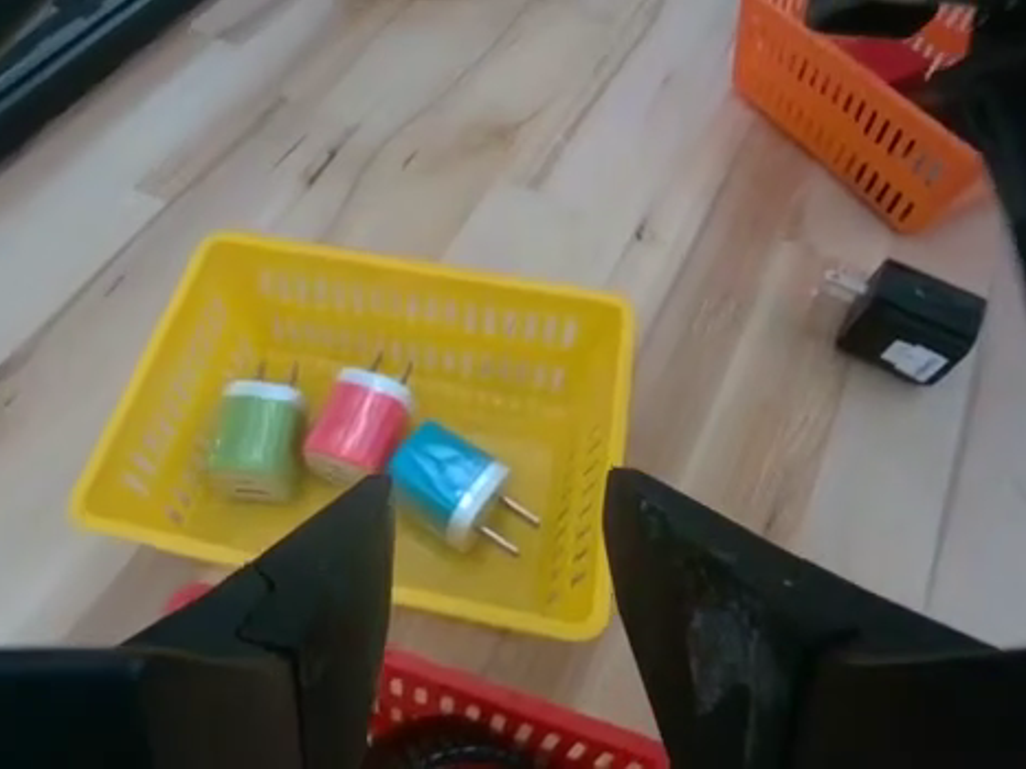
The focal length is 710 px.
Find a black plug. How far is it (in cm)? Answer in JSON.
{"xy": [912, 326], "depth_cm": 26.4}
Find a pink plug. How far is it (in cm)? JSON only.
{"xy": [357, 420], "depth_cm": 24.3}
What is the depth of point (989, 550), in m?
0.25
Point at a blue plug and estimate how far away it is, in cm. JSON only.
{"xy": [453, 482], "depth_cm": 23.1}
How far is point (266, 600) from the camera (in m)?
0.07
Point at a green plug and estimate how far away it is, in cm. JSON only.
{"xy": [255, 442], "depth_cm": 23.8}
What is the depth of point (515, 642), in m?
0.23
